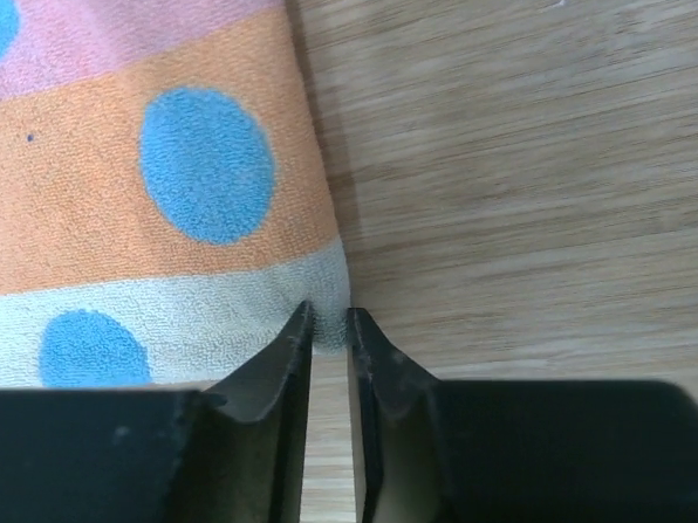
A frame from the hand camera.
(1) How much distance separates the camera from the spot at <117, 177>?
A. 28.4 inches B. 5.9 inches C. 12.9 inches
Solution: B. 5.9 inches
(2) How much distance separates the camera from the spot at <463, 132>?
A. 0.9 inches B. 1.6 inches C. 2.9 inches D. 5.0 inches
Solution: D. 5.0 inches
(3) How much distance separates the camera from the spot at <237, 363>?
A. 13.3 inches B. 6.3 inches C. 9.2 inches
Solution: B. 6.3 inches
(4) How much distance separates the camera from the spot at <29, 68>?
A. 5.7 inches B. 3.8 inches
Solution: A. 5.7 inches
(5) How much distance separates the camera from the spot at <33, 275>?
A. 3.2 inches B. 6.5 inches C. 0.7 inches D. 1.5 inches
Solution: B. 6.5 inches
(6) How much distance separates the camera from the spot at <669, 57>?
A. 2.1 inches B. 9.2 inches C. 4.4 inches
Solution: C. 4.4 inches
